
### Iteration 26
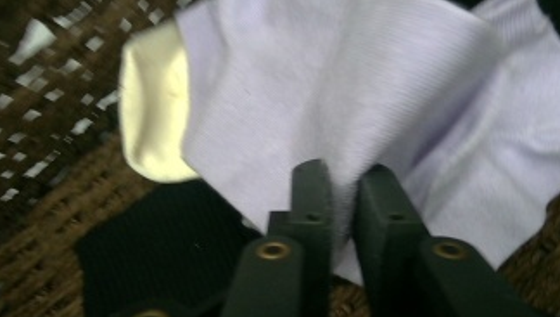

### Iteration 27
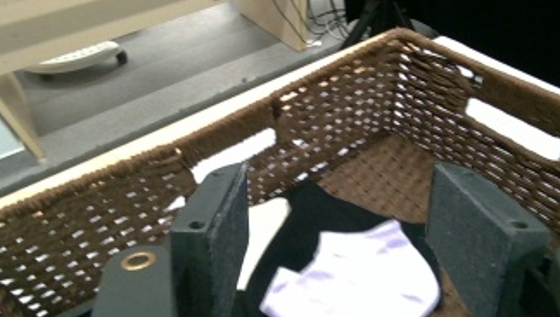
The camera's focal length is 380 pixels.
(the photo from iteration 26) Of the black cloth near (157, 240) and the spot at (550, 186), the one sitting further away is the black cloth near (157, 240).
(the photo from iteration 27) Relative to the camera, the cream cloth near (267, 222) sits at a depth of 13 in.
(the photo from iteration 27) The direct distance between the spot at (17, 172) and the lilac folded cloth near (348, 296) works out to 58 in.
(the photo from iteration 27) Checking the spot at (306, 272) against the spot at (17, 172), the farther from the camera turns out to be the spot at (17, 172).
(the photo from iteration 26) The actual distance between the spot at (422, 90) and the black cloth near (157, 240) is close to 5 in.
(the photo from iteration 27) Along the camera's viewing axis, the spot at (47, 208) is 10 in out.
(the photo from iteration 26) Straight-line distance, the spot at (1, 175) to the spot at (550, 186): 9 in.
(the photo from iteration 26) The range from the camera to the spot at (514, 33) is 5 in.
